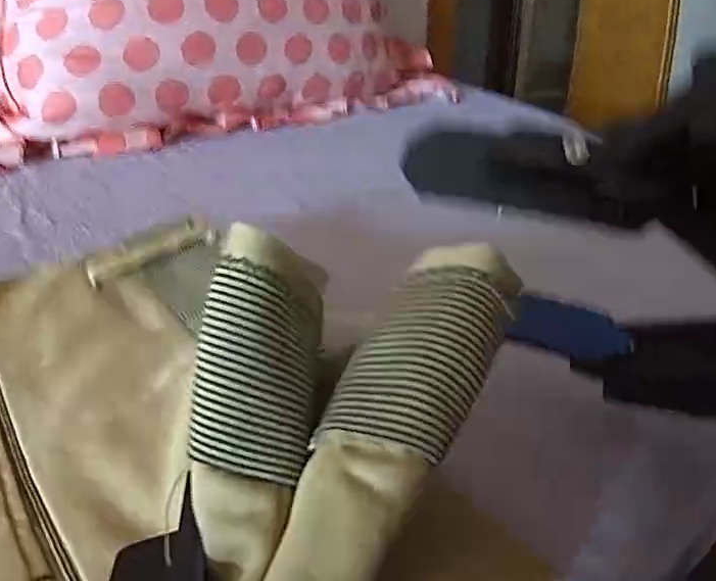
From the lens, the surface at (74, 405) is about 6 inches away.
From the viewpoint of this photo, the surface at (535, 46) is 62 inches away.
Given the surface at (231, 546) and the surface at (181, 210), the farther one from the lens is the surface at (181, 210).
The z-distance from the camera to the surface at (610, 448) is 8 inches.
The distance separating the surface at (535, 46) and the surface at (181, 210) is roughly 59 inches.
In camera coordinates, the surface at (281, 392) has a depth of 4 inches.
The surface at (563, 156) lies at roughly 4 inches from the camera.
